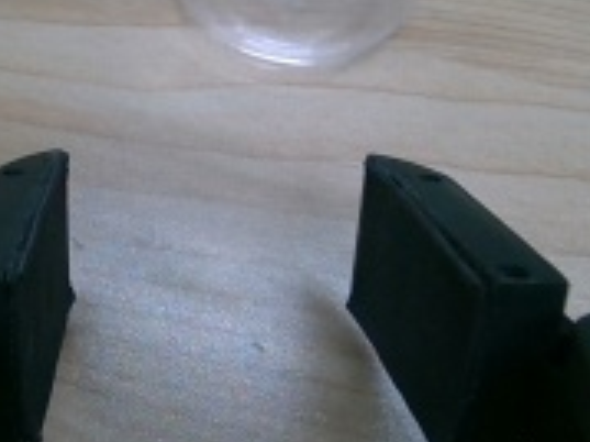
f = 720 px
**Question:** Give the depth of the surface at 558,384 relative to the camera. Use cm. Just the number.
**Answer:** 7.4

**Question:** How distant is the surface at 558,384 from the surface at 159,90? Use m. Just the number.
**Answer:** 0.087

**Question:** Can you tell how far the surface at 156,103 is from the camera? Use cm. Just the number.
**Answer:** 13.2

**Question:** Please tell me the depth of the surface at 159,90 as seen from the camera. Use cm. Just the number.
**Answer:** 13.3

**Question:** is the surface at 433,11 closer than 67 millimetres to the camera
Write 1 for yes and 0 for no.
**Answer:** 0

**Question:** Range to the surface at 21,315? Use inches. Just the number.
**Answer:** 2.6

